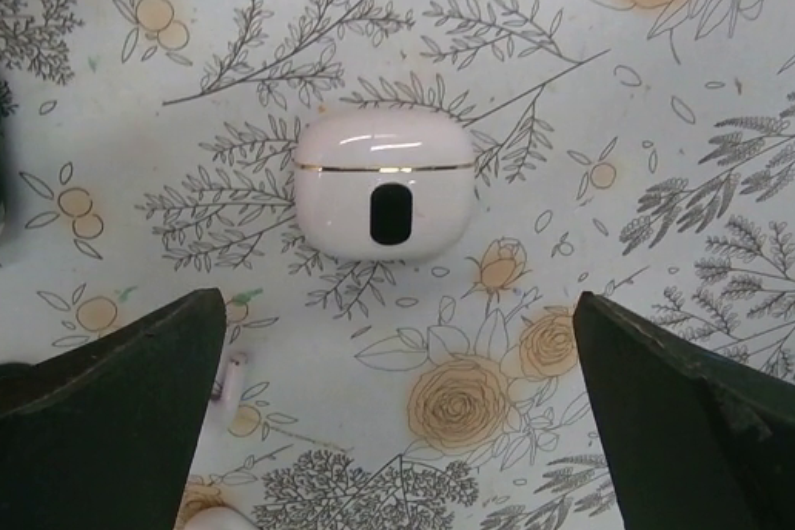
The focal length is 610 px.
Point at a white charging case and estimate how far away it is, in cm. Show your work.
Position in the image: (384, 177)
Endpoints: (295, 184), (473, 184)
Size in pixels = 473 − 295 = 178 px
Real size ≈ 5.2 cm
Depth = focal length × real size ÷ size in pixels = 610 × 5.2 ÷ 178 = 17.8 cm
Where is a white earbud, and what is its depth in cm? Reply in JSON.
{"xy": [210, 524], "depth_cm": 21.3}
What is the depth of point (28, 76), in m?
0.168
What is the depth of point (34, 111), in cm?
17.1
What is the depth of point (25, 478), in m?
0.073
